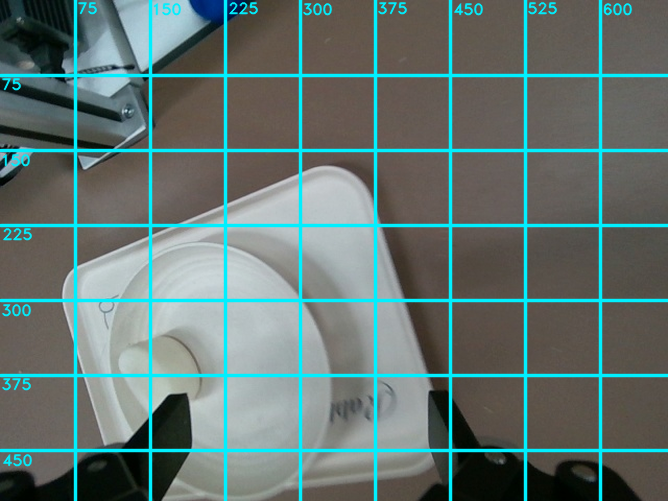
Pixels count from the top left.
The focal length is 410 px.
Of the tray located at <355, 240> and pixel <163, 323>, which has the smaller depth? tray located at <355, 240>
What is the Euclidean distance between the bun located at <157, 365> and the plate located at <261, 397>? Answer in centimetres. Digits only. 8.8
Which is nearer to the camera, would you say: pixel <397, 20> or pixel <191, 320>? pixel <397, 20>
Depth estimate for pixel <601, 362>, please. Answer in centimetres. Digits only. 24.5
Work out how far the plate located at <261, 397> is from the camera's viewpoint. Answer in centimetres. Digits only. 31.9
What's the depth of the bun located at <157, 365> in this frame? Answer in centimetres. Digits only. 32.2
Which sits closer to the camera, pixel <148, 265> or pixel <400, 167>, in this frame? pixel <400, 167>
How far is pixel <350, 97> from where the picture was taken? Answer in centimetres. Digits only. 28.2
